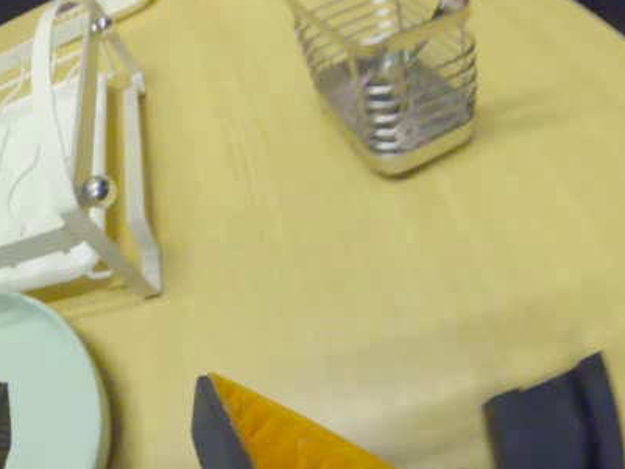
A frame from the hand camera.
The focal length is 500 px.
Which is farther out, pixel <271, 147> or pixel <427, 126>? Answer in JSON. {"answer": "pixel <271, 147>"}
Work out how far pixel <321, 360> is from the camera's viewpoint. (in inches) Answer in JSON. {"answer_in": 8.6}
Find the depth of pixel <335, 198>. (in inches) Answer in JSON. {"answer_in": 10.9}
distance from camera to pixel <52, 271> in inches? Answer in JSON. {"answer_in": 9.5}
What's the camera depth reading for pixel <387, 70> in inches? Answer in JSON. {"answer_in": 9.2}
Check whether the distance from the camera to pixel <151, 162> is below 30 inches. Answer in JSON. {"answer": true}
